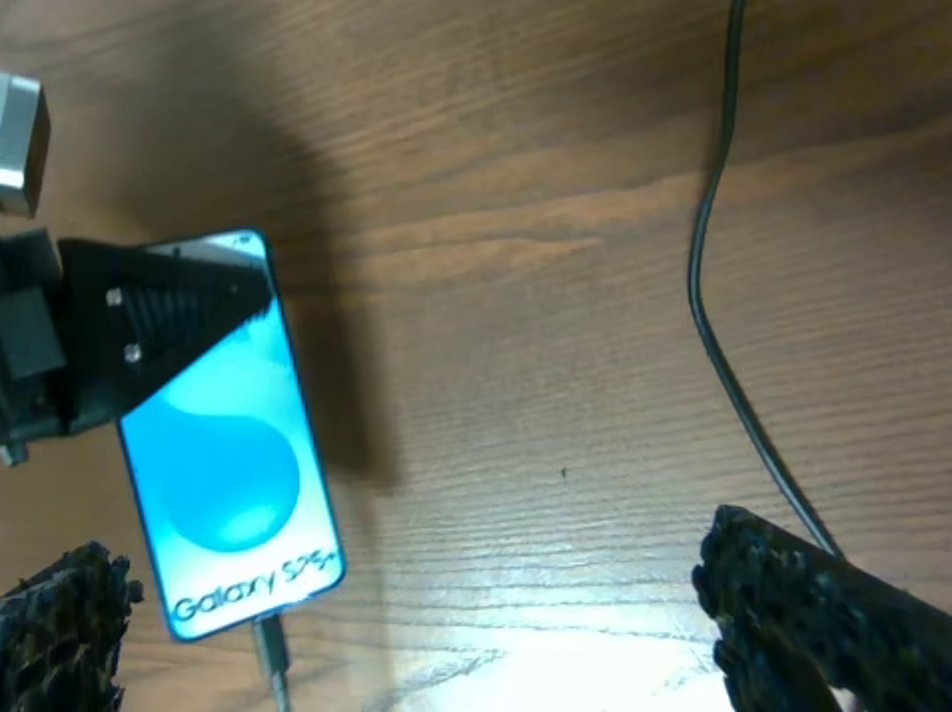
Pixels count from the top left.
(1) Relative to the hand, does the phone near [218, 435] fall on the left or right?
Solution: Hmm, left.
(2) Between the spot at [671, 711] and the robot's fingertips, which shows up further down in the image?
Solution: In the image, the spot at [671, 711] appears further down.
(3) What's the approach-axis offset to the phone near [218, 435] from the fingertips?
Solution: I'd say 15.3 cm.
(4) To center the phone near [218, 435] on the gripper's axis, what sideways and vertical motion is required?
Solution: Shift 6.9 cm left and 7.0 cm down.
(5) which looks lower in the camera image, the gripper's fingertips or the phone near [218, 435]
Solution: The gripper's fingertips are lower in the camera image.
